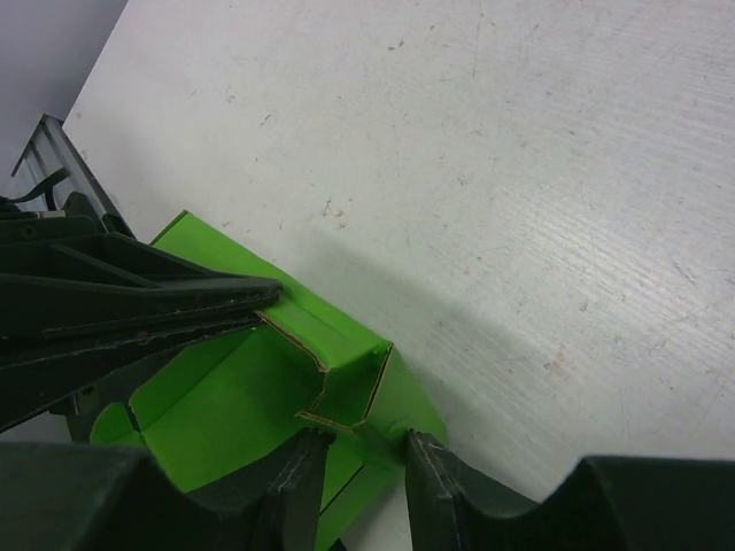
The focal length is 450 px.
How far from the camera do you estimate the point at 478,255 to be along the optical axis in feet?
0.653

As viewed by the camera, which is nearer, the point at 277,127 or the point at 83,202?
the point at 277,127

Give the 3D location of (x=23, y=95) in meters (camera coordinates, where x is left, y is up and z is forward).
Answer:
(0.406, 0.212, 0.531)

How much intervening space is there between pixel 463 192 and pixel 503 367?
0.082 meters

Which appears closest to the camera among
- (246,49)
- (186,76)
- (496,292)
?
(496,292)

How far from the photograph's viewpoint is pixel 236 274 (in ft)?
0.508

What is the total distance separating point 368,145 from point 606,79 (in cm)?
11.9

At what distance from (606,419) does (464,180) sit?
4.56 inches

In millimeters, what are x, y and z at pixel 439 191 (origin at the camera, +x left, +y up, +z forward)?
(-36, 40, 218)

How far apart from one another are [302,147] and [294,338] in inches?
7.08

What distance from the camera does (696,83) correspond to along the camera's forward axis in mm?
166

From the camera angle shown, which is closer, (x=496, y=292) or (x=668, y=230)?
(x=668, y=230)

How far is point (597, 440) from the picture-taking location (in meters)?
0.157

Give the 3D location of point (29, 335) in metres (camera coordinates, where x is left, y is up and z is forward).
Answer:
(0.089, -0.016, 0.118)

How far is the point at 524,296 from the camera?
0.183 metres

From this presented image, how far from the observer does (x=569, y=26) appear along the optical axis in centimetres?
20.1

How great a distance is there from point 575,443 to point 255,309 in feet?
0.401

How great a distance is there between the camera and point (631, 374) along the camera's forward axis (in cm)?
15.6

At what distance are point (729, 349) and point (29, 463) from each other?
0.588 ft

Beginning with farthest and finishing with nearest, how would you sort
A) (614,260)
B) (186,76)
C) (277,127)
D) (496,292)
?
1. (186,76)
2. (277,127)
3. (496,292)
4. (614,260)

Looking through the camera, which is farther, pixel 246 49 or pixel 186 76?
pixel 186 76

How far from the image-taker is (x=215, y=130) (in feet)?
1.125

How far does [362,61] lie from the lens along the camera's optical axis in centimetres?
27.1
